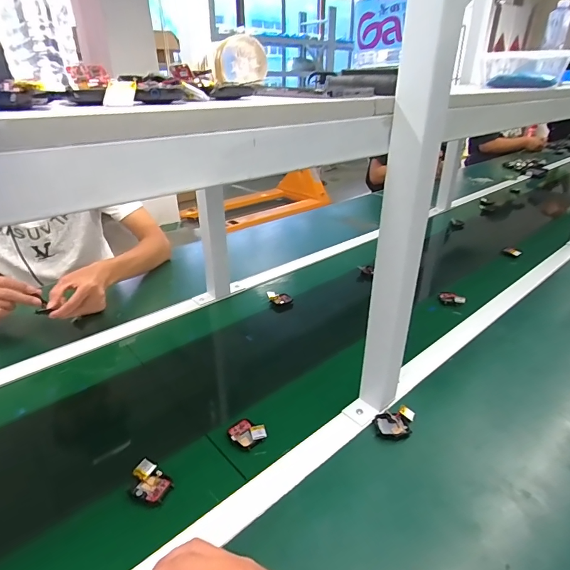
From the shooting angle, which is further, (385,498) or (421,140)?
(385,498)

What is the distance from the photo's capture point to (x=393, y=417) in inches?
21.12

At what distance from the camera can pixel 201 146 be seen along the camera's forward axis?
28.8cm

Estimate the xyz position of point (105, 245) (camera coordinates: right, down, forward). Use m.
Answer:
(-0.505, -0.111, 1.092)

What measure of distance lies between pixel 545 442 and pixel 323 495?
306mm

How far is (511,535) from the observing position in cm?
41.5

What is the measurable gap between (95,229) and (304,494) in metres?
0.830

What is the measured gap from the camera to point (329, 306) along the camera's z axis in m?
0.800

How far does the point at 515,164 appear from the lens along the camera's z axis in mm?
1727

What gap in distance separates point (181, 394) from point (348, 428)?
0.692 meters

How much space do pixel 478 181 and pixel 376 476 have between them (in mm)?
1424

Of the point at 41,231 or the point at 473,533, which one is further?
the point at 41,231

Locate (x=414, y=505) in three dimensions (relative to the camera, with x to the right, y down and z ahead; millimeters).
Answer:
(150, 255, 450)

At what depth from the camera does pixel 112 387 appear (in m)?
1.038

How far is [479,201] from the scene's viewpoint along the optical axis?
53.07 inches

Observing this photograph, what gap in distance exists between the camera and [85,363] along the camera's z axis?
77.0cm

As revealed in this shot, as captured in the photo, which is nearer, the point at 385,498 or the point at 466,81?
the point at 385,498

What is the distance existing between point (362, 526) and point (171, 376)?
0.783 meters

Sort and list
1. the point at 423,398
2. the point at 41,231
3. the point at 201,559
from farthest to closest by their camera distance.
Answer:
the point at 41,231 → the point at 423,398 → the point at 201,559

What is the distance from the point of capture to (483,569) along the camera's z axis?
0.392 meters

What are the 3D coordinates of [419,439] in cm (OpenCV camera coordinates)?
(17.9, 20.5, 51.5)

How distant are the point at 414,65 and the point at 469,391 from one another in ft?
1.505

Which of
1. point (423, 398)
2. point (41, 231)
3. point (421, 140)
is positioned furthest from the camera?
point (41, 231)
